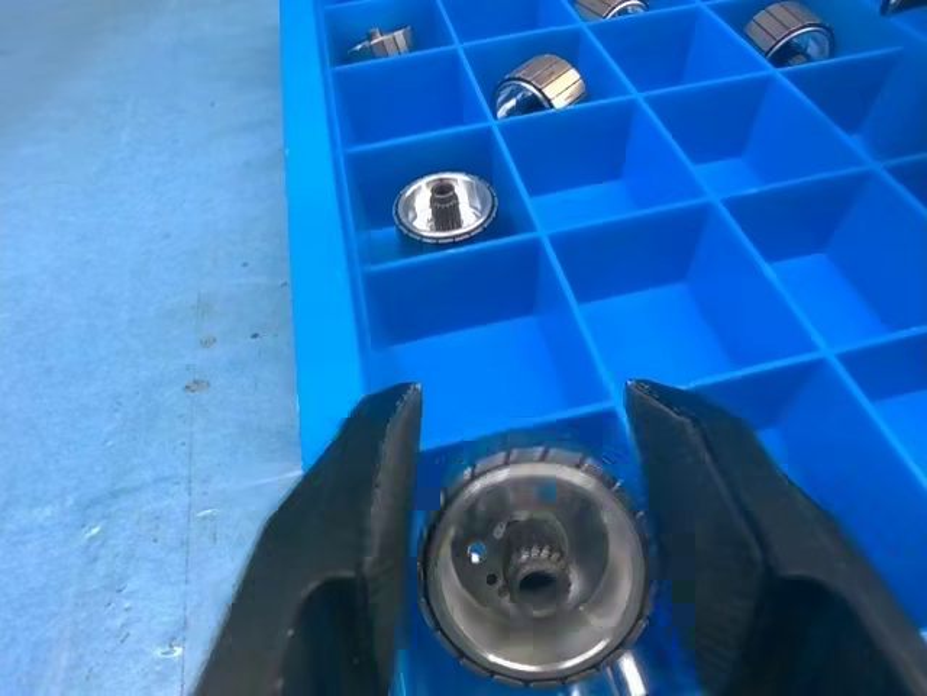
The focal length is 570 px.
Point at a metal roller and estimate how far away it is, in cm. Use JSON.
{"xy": [533, 566], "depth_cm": 8.7}
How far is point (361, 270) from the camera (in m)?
0.162
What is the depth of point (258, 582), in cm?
6.2
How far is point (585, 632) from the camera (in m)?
0.087
